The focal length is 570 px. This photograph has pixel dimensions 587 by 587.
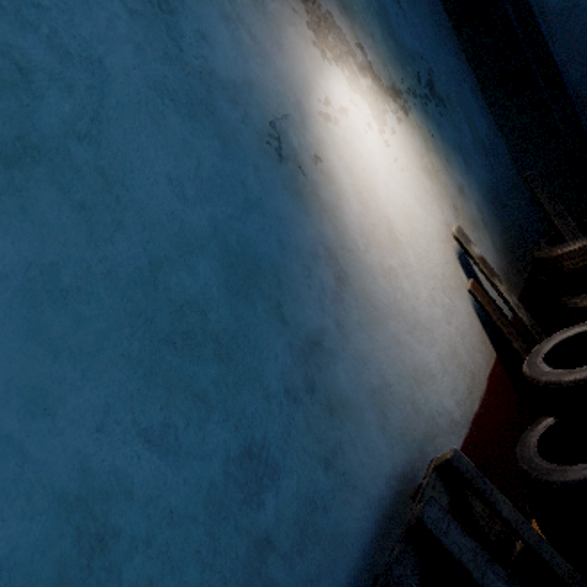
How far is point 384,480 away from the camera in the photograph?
2394 millimetres

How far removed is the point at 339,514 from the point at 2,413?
126 cm

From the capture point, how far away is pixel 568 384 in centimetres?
282

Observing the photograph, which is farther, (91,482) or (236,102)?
(236,102)

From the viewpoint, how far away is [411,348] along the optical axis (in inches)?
115

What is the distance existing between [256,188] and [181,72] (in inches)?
20.5

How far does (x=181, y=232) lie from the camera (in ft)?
6.43

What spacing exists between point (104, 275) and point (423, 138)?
2953mm

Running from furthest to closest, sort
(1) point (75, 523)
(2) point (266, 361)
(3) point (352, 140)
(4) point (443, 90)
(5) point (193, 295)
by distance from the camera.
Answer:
(4) point (443, 90) > (3) point (352, 140) > (2) point (266, 361) > (5) point (193, 295) > (1) point (75, 523)

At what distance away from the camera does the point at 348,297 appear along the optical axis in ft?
8.62

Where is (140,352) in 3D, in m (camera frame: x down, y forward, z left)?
(0.17, 1.69, 0.44)

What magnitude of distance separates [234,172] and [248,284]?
48 centimetres

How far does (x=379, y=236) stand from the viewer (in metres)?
3.04

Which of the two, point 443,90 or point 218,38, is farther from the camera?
point 443,90

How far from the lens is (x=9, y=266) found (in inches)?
58.4

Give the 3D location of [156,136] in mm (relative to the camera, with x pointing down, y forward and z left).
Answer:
(-547, 2014, 473)

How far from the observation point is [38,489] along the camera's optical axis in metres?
1.37

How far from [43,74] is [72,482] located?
3.86 feet

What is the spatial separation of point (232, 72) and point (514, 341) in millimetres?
2465

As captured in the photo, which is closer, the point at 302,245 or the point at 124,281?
the point at 124,281

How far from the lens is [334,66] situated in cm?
327

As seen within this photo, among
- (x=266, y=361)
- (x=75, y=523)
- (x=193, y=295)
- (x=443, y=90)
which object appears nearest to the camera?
(x=75, y=523)

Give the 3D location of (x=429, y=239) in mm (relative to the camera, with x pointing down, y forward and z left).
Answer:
(-335, 3527, -855)
